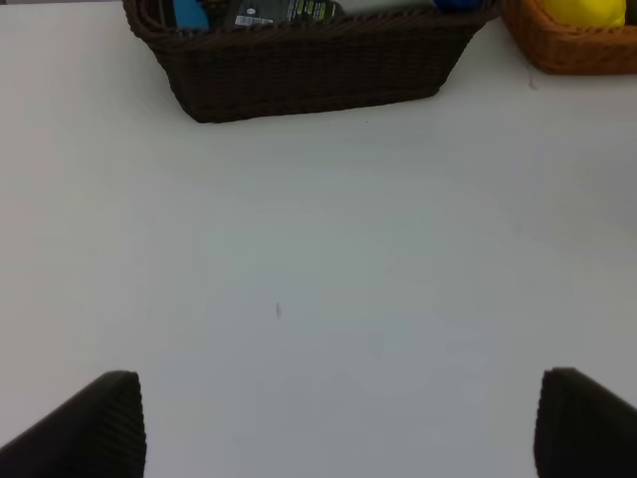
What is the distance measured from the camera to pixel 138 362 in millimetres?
397

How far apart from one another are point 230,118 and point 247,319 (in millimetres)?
203

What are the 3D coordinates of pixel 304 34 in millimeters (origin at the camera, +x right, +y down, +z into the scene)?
(-15, -157, 458)

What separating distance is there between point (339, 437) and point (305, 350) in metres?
0.063

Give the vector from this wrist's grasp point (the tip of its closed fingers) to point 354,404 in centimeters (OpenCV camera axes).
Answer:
(1.7, 7.4, 26.6)

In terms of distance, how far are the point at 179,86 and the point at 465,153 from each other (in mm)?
252

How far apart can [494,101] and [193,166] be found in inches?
11.56

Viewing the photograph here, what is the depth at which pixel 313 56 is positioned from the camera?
0.487 meters

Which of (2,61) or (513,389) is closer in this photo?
(513,389)

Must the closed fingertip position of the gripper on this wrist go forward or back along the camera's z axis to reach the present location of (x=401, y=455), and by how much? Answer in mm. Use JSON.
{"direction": "forward", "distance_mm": 249}

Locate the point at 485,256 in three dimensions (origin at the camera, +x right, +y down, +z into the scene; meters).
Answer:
(0.126, 0.011, 0.471)

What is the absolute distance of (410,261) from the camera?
0.463 m

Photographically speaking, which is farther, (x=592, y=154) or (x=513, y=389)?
(x=592, y=154)

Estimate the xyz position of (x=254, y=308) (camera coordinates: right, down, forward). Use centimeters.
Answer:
(-4.9, 4.6, 42.8)

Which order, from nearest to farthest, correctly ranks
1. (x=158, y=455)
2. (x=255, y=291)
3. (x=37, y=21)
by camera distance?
(x=158, y=455)
(x=255, y=291)
(x=37, y=21)

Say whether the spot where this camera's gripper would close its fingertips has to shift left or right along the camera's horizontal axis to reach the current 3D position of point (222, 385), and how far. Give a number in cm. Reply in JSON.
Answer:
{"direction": "left", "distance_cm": 6.9}

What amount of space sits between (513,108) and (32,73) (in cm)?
45.0

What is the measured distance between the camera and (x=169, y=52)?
0.448 m

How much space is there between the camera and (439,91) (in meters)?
0.589

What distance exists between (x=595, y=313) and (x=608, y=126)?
0.710ft

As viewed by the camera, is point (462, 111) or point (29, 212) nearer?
point (29, 212)

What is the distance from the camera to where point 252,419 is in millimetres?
380

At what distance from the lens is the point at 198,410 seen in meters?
0.381

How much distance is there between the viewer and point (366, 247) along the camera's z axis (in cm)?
46.8

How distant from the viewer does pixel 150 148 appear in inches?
20.24

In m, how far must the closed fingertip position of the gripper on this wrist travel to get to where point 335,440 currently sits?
0.268

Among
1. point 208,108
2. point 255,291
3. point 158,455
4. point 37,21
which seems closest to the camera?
point 158,455
